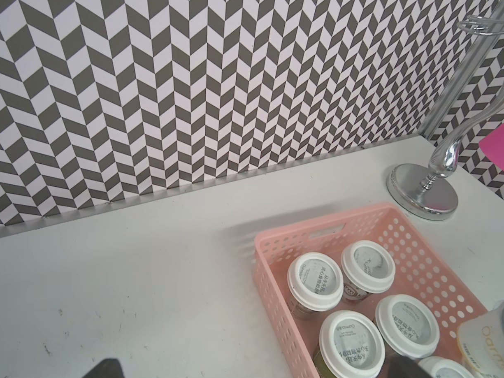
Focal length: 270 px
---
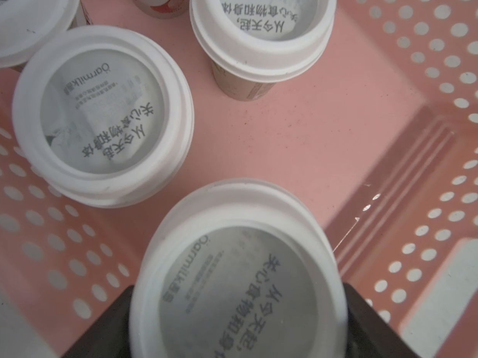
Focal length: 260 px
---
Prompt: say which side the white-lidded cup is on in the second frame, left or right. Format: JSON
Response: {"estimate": "left"}

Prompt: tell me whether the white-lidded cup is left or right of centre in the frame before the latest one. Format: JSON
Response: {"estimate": "right"}

